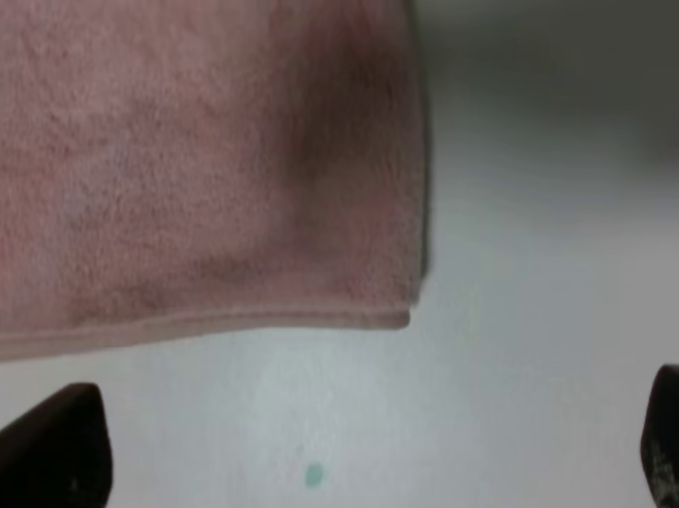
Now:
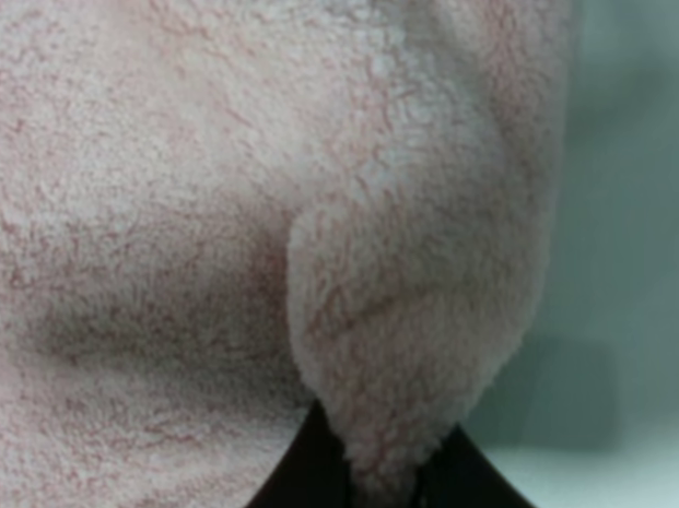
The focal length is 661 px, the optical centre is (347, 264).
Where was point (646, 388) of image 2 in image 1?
[508, 169]
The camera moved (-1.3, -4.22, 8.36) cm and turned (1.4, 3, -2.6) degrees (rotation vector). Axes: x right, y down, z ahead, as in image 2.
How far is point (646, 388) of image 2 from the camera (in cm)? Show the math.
Match in image 1: (508, 169)
Lens distortion: small
Without the rotation = (508, 169) rotated by (-1.4, -3, 2.6) degrees = (475, 193)
Parallax in y = 193 − 388 = -195 px
Pixels from centre = 193 − 264 = -71 px
Depth = (focal length × move down − pixels from centre × move ahead) / parallax = (661 × (-4.22) − (-71) × 8.36) / (-195) = (-2789.42 − (-593.56)) / (-195) = -2195.86 / (-195) = 11.3 cm
